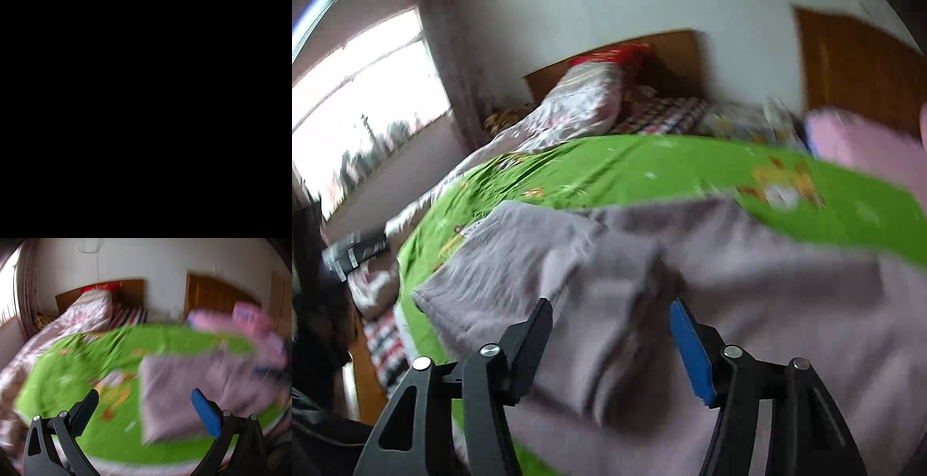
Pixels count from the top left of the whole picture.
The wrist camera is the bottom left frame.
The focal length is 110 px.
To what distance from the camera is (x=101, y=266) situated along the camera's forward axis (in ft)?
3.60

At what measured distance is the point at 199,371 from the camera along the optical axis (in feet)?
0.92

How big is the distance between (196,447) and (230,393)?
144mm

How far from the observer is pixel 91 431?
6.82 inches

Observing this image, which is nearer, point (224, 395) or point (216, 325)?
point (224, 395)

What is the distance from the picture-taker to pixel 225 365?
0.28 m

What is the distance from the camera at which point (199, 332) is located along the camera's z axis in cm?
56.3

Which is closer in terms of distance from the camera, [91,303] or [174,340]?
[174,340]

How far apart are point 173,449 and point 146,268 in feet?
5.59

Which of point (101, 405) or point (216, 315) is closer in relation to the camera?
point (101, 405)

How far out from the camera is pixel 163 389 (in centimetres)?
24.5

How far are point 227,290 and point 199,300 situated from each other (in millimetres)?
596

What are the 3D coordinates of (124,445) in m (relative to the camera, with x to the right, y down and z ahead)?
(-0.038, 0.160, 0.159)

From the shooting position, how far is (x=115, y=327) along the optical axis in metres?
1.02

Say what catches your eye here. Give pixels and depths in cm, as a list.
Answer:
- green blanket (76,369): 29.4 cm
- pants (191,384): 24.9 cm

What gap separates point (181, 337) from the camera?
48.9cm

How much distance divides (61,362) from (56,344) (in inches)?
7.69

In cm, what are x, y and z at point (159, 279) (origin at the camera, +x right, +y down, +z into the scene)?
(19.6, -107.2, 126.7)
